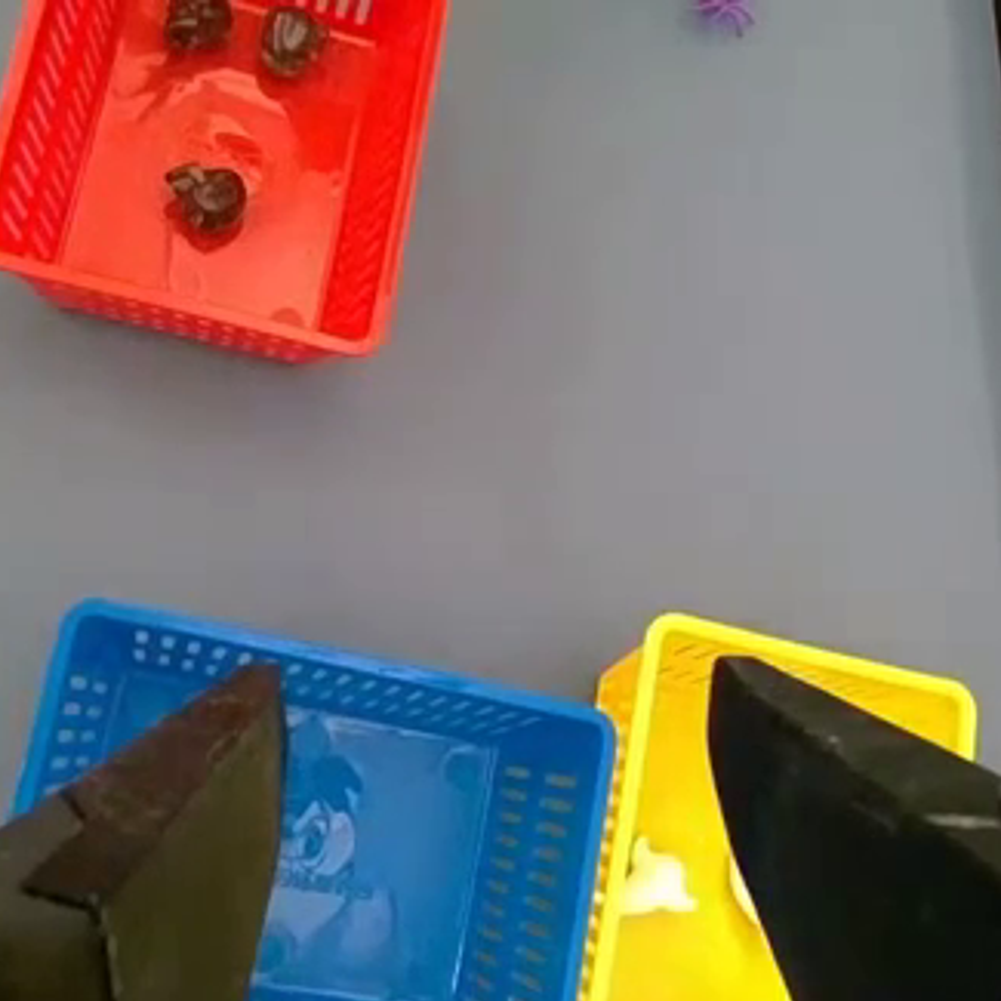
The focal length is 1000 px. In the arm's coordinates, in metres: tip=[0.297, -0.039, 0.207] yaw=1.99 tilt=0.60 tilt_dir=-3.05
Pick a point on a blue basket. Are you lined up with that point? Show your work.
Blue basket: at (312, 666)
Spot straight below the gripper: (284, 745)
Error right in the picture ~ 0.001 m
Error up in the picture ~ 0.020 m
Picture right, in the arm's axes = (cos(yaw), sin(yaw)) = (cos(1.99), sin(1.99)) = (-0.407, 0.913)
Picture up, in the arm's axes = (-sin(yaw), cos(yaw)) = (-0.913, -0.407)
Move = error right * picture right + error up * picture up = 0.001 * (-0.407, 0.913) + 0.020 * (-0.913, -0.407) = (-0.019, -0.007) m
Target = tip + move = (0.297, -0.039) + (-0.019, -0.007) = (0.278, -0.046) m
Distance to move = sqrt((-0.019)**2 + (-0.007)**2) = 0.02025 m
Lined up (within 0.02 m)? 0.02025 >= 0.02, so no
